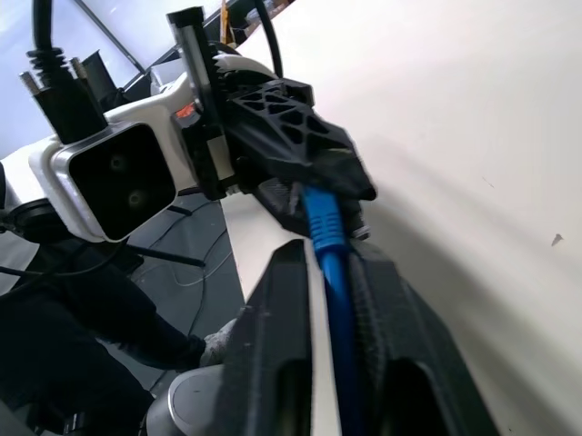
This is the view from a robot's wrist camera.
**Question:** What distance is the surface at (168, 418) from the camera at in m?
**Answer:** roughly 0.339 m

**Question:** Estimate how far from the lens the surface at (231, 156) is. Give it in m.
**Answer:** roughly 0.153 m

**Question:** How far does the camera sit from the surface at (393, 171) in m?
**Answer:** roughly 0.233 m

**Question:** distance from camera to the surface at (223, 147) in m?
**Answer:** roughly 0.150 m

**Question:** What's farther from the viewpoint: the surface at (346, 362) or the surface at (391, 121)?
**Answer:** the surface at (391, 121)

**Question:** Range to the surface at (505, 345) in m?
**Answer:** roughly 0.140 m

